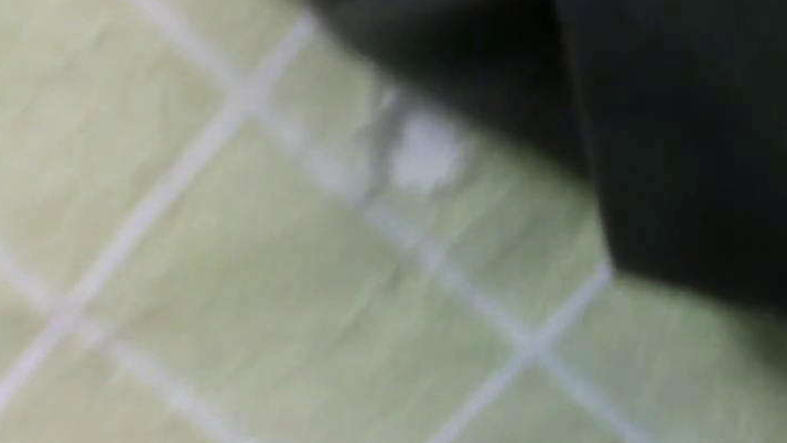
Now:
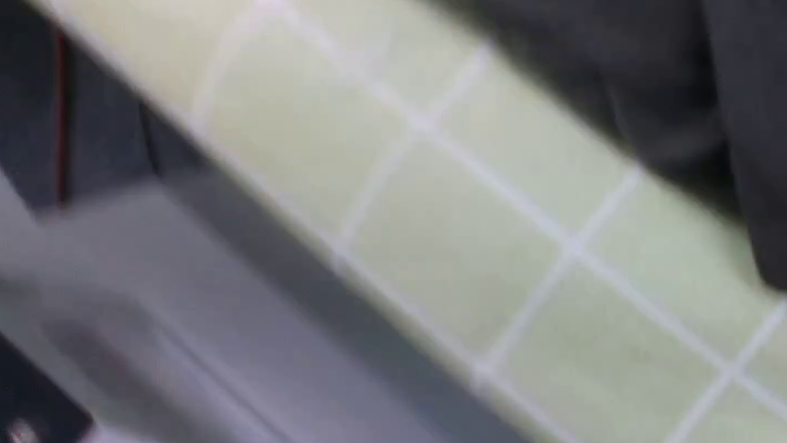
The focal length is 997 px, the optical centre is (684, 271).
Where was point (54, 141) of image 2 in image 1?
out of view
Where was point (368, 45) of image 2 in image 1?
out of view
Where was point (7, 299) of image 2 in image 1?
out of view
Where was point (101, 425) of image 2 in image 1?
out of view
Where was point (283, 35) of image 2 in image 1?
out of view
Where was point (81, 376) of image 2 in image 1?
out of view
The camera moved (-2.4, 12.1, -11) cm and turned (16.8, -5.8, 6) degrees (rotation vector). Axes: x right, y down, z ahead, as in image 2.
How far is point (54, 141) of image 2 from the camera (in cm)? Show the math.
Match in image 1: out of view, so can't triangulate
Depth by eye ≈ 132.3 cm
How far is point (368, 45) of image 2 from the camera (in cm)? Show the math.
Match in image 1: out of view, so can't triangulate
Depth by eye ≈ 25.4 cm
